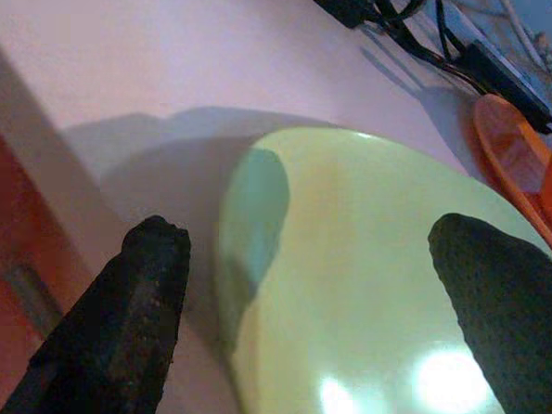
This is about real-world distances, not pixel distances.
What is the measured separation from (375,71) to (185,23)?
157 millimetres

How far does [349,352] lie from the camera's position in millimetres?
125

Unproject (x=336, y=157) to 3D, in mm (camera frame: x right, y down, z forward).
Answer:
(26, -22, 165)

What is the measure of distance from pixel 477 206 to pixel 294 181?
116mm

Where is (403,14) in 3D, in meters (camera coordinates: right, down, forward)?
(0.115, -0.174, 0.336)

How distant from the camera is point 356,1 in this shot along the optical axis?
294 millimetres

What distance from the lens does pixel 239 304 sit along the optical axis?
4.00 inches

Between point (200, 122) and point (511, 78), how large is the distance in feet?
1.39

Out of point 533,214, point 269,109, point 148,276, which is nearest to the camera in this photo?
point 148,276

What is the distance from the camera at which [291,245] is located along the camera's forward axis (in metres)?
0.13

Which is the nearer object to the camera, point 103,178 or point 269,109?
point 103,178

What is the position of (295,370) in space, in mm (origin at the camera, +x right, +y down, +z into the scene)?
(6, 47, 108)

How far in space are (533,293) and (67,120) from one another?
13.1cm

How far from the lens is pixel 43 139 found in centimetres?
12.0

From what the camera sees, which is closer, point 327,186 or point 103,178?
point 103,178

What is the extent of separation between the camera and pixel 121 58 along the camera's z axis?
0.477 ft

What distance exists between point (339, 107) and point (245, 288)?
150mm

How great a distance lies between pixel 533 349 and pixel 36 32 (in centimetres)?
16.7

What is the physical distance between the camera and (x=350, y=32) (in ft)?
0.98

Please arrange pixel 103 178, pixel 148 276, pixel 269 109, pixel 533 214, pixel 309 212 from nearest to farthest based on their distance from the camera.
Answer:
pixel 148 276, pixel 103 178, pixel 309 212, pixel 269 109, pixel 533 214

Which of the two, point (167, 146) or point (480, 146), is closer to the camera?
point (167, 146)

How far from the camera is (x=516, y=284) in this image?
70 mm

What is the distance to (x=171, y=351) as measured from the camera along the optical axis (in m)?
0.08
